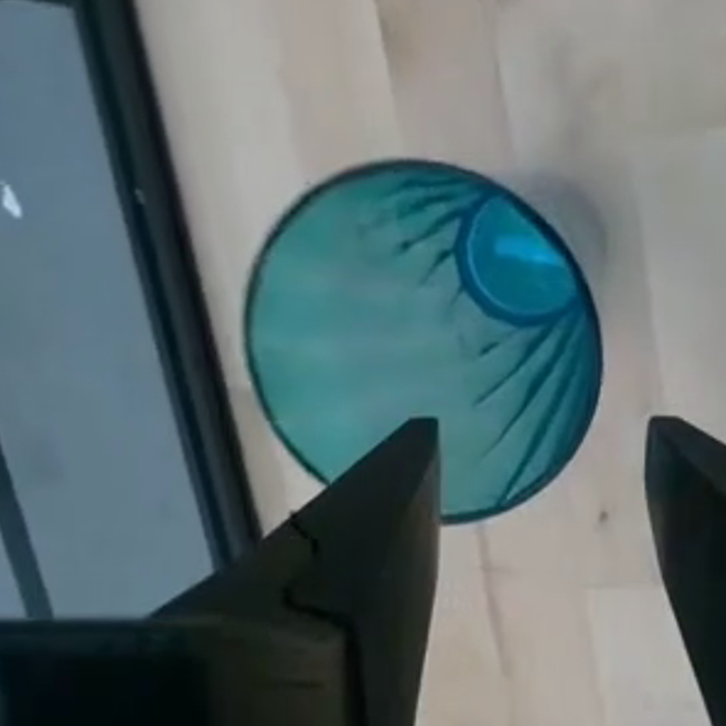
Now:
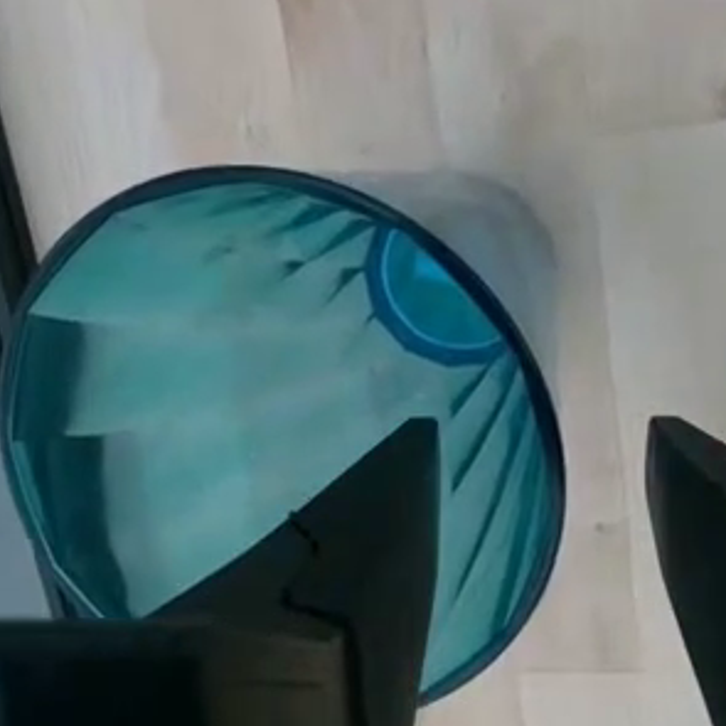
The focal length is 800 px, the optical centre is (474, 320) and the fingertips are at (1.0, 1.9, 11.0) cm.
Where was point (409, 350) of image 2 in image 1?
[489, 316]
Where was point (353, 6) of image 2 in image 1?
[441, 49]
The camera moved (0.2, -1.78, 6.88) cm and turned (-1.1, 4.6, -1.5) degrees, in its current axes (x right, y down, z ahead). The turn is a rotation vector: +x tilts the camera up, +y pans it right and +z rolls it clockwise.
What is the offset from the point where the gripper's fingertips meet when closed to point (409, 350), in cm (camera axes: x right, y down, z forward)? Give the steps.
In image 1: (489, 316)
Lens distortion: small
Corrected for the turn = (489, 316) rotated by (1.1, -4.6, 1.5) degrees = (425, 300)
Parallax in y = 300 - 350 = -50 px
Pixels from centre = 300 - 320 = -20 px
Depth = (focal length × move down - pixels from centre × move ahead) / parallax = (800 × (-1.78) - (-20) × 6.88) / (-50) = (-1424 - (-137.6)) / (-50) = -1286.4 / (-50) = 25.7 cm
Right of the camera = (x - centre x) × depth / focal length = (409 - 474) × 25.7 / 800 = -2.1 cm
Down from the camera = (y - centre y) × depth / focal length = (350 - 320) × 25.7 / 800 = 1.0 cm
Offset = (right, down, depth) - fingertips = (-2.1, 1.0, 25.7) - (1.0, 1.9, 11.0) = (-3.1, -0.9, 14.7) cm
Between the fingers? no
